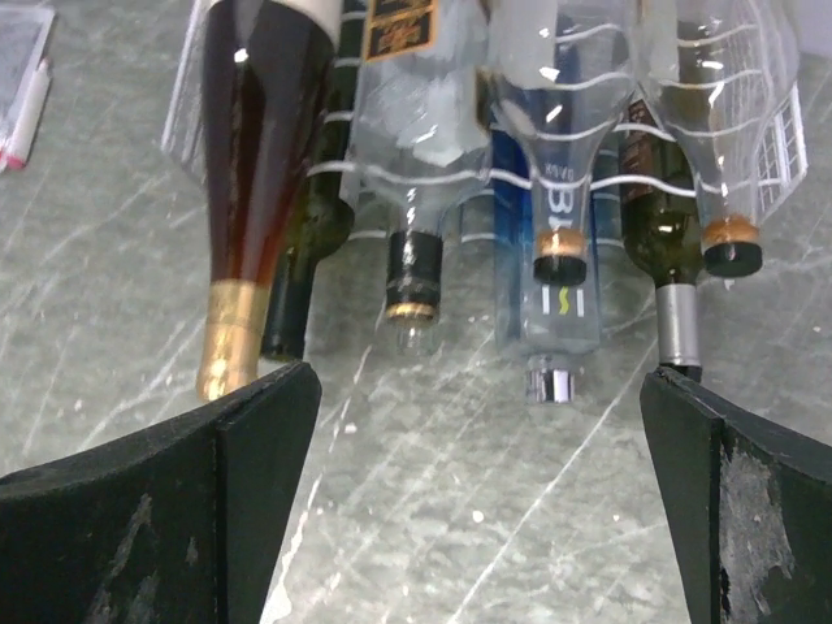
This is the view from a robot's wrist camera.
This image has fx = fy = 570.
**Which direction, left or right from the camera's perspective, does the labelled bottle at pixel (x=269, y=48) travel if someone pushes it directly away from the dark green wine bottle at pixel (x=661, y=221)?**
left

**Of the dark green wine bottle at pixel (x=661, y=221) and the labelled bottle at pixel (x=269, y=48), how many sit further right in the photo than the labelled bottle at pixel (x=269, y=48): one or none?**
one

